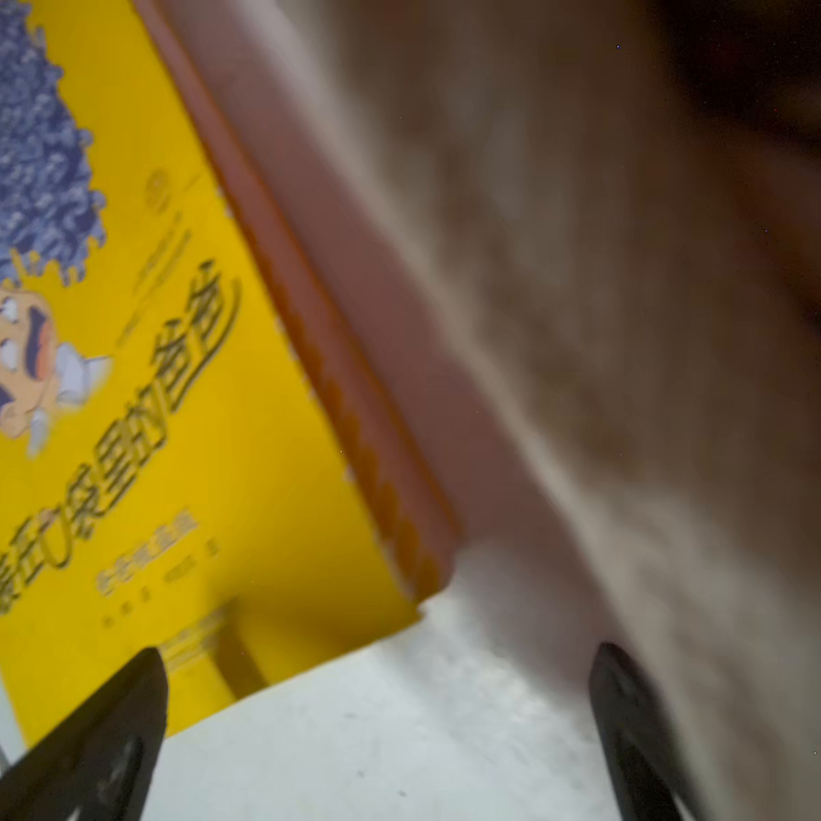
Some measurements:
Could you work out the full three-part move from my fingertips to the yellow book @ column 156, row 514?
Left: 61 mm / up: 10 mm / forward: 35 mm.

